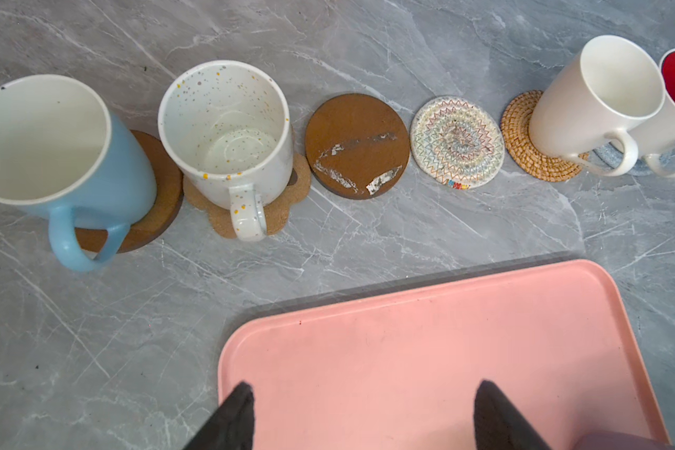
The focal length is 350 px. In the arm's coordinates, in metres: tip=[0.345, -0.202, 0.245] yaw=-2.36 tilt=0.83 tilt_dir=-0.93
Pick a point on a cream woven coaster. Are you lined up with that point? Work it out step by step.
Cream woven coaster: pixel (458, 141)
Where the gripper would land, going straight down: (322, 363)
Offset right in the picture ~ 0.139 m
Offset up in the picture ~ 0.207 m
Picture right, in the arm's axes = (cos(yaw), sin(yaw)) = (cos(-2.36), sin(-2.36)) = (-0.710, -0.704)
Picture up, in the arm's axes = (-sin(yaw), cos(yaw)) = (0.704, -0.710)
Move = offset right * picture right + offset up * picture up = 0.139 * (-0.710, -0.704) + 0.207 * (0.704, -0.710) = (0.047, -0.245) m
New position = tip + move = (0.345, -0.202) + (0.047, -0.245) = (0.392, -0.447) m
Distance to move = sqrt(0.047**2 + (-0.245)**2) = 0.249 m
Lined up (within 0.02 m)? 0.249 >= 0.02, so no
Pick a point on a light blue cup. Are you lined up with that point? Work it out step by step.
Light blue cup: pixel (55, 154)
Where the gripper would land, going straight down: (322, 363)
Offset right in the picture ~ -0.214 m
Offset up in the picture ~ 0.145 m
Picture right, in the arm's axes = (cos(yaw), sin(yaw)) = (cos(-2.36), sin(-2.36)) = (-0.710, -0.704)
Picture up, in the arm's axes = (-sin(yaw), cos(yaw)) = (0.704, -0.710)
Move = offset right * picture right + offset up * picture up = -0.214 * (-0.710, -0.704) + 0.145 * (0.704, -0.710) = (0.254, 0.048) m
New position = tip + move = (0.345, -0.202) + (0.254, 0.048) = (0.599, -0.154) m
Distance to move = sqrt(0.254**2 + 0.048**2) = 0.258 m
Lined up (within 0.02 m)? 0.258 >= 0.02, so no
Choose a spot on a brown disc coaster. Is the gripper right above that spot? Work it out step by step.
Brown disc coaster: pixel (358, 144)
Where the gripper would land, going straight down: (322, 363)
Offset right in the picture ~ 0.030 m
Offset up in the picture ~ 0.193 m
Picture right, in the arm's axes = (cos(yaw), sin(yaw)) = (cos(-2.36), sin(-2.36)) = (-0.710, -0.704)
Picture up, in the arm's axes = (-sin(yaw), cos(yaw)) = (0.704, -0.710)
Move = offset right * picture right + offset up * picture up = 0.030 * (-0.710, -0.704) + 0.193 * (0.704, -0.710) = (0.115, -0.158) m
New position = tip + move = (0.345, -0.202) + (0.115, -0.158) = (0.460, -0.360) m
Distance to move = sqrt(0.115**2 + (-0.158)**2) = 0.195 m
Lined up (within 0.02 m)? 0.195 >= 0.02, so no
